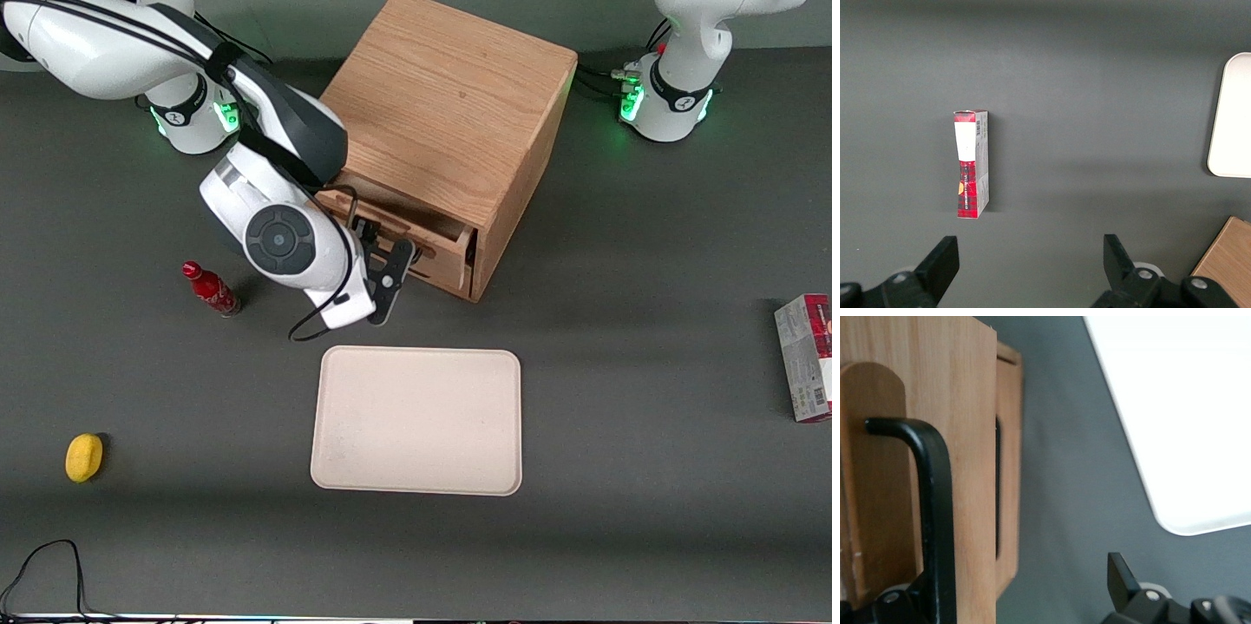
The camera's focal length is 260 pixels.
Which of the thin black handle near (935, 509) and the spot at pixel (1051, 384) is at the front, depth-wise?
the thin black handle near (935, 509)

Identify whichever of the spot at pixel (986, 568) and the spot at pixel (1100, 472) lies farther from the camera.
the spot at pixel (1100, 472)

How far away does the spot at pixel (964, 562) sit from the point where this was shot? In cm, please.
~18.1 centimeters

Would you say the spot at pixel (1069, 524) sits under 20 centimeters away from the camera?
no

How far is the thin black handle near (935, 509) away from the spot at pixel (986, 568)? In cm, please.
~11.8 centimeters

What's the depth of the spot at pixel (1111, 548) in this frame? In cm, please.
~37.8 centimeters

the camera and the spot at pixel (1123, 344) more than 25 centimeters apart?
yes

